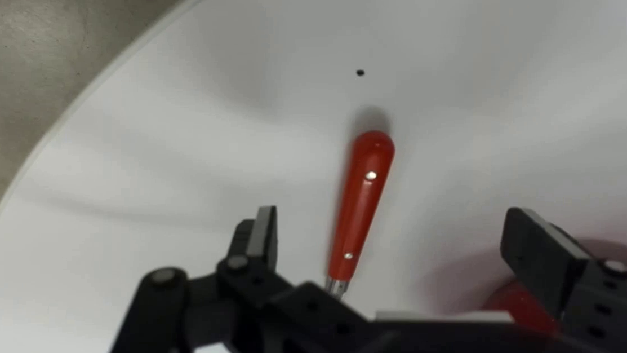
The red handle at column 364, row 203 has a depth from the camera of 7 inches.
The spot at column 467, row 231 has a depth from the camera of 8 inches.
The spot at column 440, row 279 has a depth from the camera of 9 inches.
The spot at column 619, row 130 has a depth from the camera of 7 inches.
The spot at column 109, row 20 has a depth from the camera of 35 inches.
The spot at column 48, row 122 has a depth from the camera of 40 inches.
